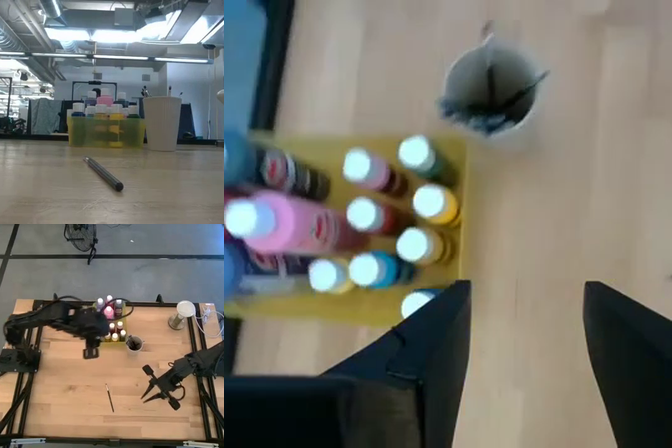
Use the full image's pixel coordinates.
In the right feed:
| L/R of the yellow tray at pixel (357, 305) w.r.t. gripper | Left |
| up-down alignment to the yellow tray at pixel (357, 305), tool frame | 177 millimeters down |
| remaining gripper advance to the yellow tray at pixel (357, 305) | 292 millimeters |
